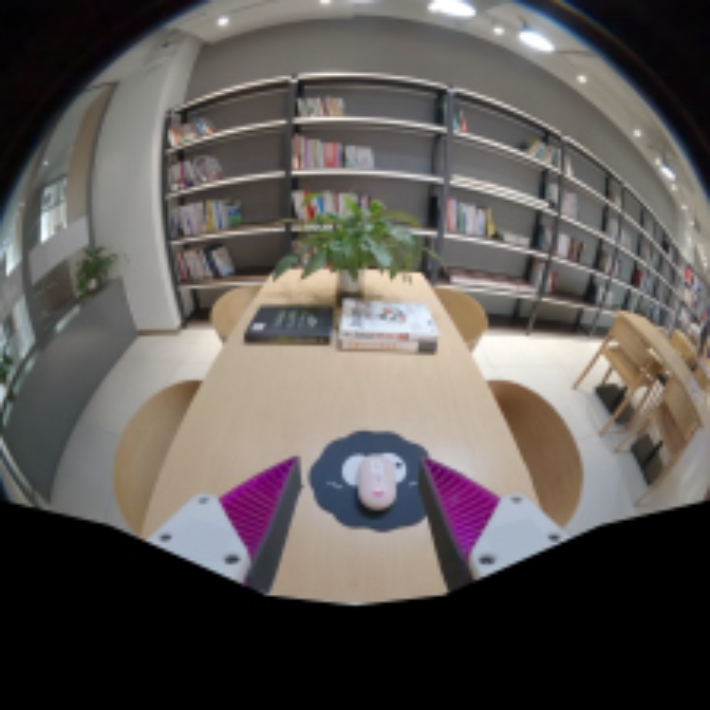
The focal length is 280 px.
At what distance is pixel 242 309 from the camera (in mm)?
1124

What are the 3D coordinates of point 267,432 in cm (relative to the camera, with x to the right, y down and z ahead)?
(-17.1, 15.2, 50.6)

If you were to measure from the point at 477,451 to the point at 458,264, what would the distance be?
2248 millimetres

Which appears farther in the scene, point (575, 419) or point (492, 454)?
point (575, 419)

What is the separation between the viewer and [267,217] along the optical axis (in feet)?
6.71

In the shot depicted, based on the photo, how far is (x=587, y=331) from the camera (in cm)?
251.8

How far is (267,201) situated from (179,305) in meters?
1.24

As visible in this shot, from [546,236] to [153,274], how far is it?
11.502ft

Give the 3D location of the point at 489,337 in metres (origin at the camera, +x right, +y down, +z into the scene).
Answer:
(1.219, -0.151, 2.318)

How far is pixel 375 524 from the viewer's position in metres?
0.37

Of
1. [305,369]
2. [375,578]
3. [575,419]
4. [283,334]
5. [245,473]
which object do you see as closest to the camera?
[375,578]

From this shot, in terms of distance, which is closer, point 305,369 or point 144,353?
point 305,369

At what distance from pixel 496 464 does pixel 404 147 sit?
2.21 metres

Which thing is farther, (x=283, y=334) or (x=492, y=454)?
(x=283, y=334)

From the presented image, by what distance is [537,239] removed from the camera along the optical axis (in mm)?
2018

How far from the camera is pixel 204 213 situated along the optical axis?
181.1cm

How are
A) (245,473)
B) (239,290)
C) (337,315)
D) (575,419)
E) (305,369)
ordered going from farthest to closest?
(575,419) → (239,290) → (337,315) → (305,369) → (245,473)

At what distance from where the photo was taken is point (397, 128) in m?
1.55

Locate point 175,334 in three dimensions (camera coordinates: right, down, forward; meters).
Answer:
(-1.699, -0.187, 2.220)

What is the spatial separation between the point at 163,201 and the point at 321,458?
236.1 cm

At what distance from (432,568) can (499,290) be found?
2.34 meters

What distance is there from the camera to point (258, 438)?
0.49 metres

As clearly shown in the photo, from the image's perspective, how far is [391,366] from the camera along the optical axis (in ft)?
2.27
